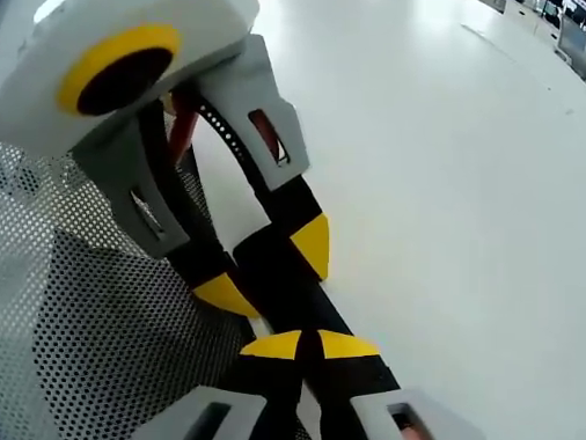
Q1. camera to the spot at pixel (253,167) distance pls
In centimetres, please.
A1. It's roughly 11.1 cm from the lens.

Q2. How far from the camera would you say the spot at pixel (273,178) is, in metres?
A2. The depth is 0.115 m.

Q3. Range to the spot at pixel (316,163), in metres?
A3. The spot at pixel (316,163) sits about 0.192 m away.

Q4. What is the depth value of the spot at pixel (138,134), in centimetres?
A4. Its depth is about 7.4 cm.

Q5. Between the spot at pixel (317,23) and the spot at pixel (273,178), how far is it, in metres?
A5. Close to 0.380 m.

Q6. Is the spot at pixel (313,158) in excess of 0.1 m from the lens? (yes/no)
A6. yes

